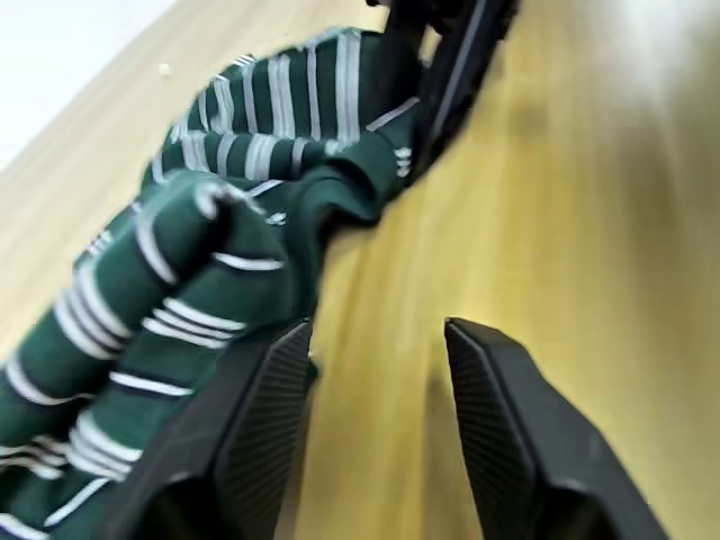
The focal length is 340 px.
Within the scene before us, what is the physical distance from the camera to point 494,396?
0.216 ft

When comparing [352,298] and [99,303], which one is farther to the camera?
[352,298]

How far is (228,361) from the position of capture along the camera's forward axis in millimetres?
71

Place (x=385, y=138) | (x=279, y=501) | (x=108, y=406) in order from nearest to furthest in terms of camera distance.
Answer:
(x=279, y=501) < (x=108, y=406) < (x=385, y=138)

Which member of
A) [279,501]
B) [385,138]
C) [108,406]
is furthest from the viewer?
[385,138]

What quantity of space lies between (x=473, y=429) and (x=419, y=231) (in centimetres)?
8.9

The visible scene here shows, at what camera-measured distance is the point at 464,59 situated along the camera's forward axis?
0.14m

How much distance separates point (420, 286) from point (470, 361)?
57mm

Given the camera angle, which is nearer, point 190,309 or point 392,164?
point 190,309

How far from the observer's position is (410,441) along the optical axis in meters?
0.10

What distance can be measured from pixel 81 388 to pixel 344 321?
0.09 metres

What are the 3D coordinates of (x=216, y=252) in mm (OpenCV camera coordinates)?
(-44, -11, 100)

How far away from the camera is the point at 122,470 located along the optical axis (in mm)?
108

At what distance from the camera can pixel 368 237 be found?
0.15 m

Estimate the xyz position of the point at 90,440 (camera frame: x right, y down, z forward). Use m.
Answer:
(-0.089, 0.048, 0.109)

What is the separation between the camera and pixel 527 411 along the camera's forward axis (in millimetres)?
61

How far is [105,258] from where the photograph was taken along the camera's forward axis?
98 millimetres

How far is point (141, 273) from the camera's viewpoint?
0.10m

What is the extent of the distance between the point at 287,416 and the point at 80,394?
0.260ft

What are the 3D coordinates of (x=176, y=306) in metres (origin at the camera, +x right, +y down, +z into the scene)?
(-0.057, 0.005, 0.101)

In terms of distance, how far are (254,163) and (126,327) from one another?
0.11 metres

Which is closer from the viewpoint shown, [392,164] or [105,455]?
[105,455]

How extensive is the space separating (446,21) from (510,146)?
67 mm
